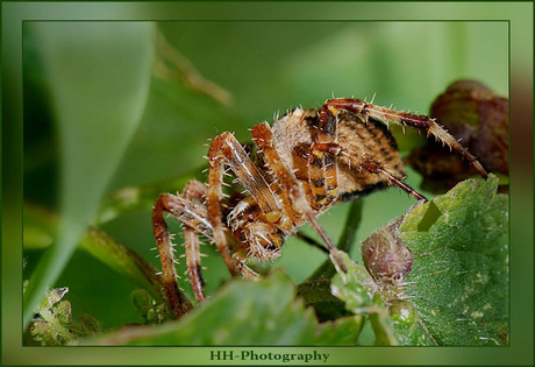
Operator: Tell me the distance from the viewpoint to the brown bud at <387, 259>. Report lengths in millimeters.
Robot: 60
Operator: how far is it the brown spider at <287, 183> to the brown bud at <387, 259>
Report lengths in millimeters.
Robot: 8
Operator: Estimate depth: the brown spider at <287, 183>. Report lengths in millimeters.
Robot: 62
